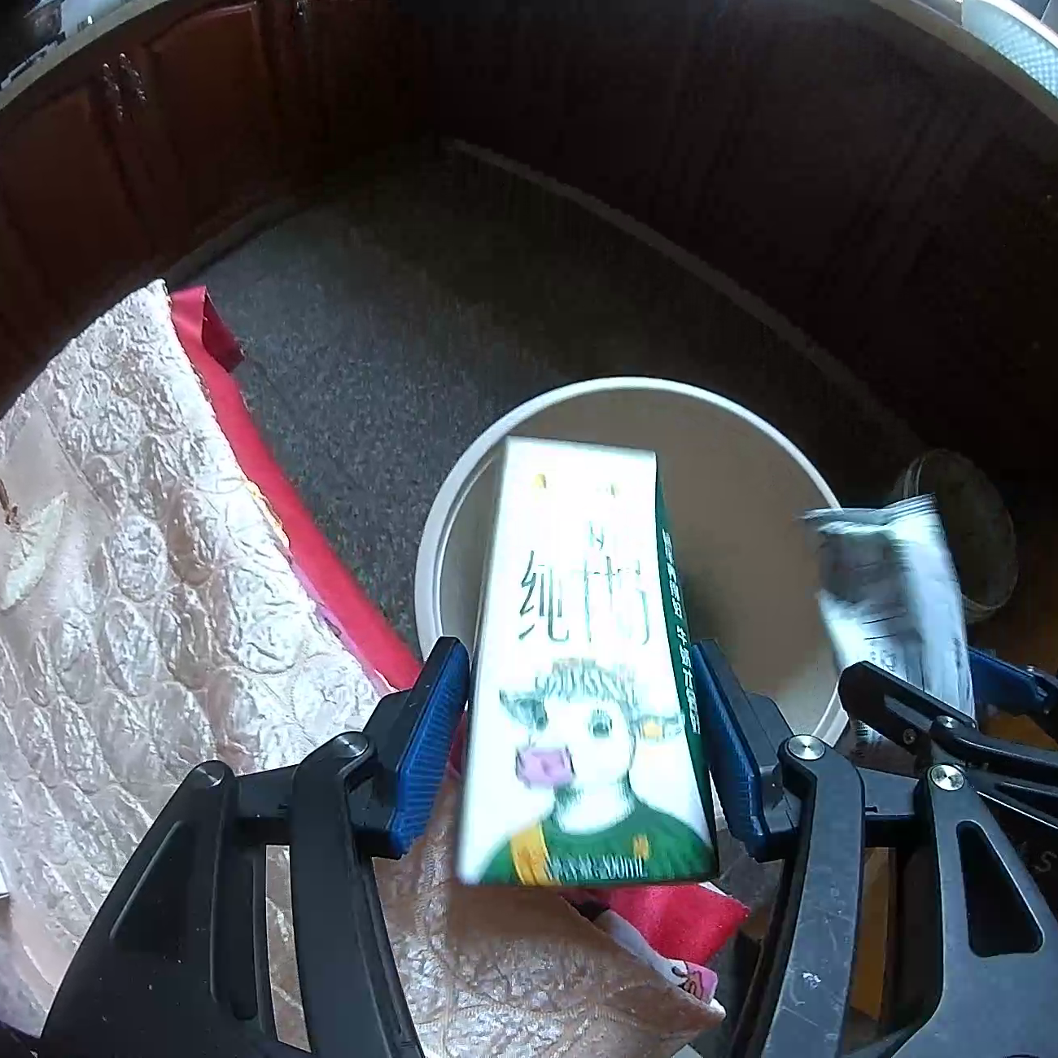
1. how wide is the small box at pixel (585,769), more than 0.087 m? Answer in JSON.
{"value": false}
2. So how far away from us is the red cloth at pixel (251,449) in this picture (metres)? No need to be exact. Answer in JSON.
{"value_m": 0.20}
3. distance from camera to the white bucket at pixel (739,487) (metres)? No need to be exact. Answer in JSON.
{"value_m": 0.35}
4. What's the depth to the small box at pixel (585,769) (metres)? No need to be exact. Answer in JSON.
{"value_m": 0.09}
